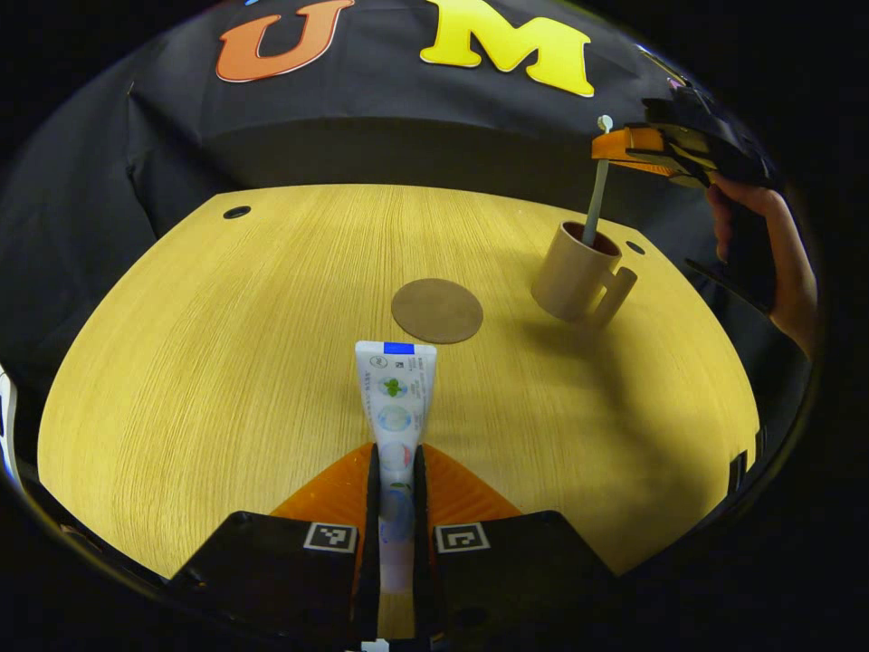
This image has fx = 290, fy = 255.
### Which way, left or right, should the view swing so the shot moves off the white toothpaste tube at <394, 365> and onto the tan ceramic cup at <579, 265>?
right

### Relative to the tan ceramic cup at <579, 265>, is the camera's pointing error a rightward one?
no

